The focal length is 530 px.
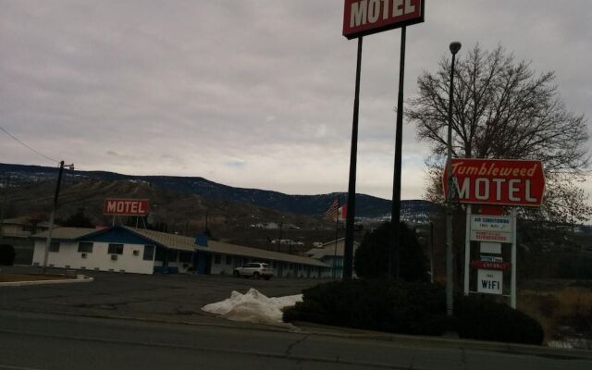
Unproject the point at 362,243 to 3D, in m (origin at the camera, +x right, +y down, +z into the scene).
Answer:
(6.07, 5.39, 48.62)

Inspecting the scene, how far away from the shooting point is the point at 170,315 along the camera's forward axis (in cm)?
1658

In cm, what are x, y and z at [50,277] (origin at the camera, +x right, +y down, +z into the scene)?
(-1393, 527, 3005)

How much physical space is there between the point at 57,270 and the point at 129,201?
18901mm

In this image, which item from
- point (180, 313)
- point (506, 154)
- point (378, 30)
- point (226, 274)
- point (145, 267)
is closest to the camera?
point (180, 313)

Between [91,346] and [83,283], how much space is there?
20587mm

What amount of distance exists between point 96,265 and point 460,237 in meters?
34.0

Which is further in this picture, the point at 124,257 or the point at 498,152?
the point at 124,257

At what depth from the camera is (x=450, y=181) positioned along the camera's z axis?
1590 cm

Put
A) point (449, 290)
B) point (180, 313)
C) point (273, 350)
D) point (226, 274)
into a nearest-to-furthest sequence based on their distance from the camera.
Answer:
point (273, 350)
point (449, 290)
point (180, 313)
point (226, 274)

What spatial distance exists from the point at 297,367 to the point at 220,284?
2838cm

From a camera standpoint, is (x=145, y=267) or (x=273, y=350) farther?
(x=145, y=267)

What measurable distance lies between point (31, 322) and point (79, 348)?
4664mm

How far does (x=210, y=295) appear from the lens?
25.5 metres

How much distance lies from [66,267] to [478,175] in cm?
4476

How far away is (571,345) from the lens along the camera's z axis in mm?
21344

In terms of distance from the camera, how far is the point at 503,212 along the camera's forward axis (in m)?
32.6

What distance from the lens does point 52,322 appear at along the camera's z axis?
45.0 ft

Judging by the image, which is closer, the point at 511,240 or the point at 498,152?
the point at 511,240

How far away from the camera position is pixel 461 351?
1259 cm

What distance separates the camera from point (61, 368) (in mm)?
7691

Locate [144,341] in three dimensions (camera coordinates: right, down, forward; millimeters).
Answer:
(-3145, 3261, 11016)

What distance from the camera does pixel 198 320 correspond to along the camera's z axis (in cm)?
1589
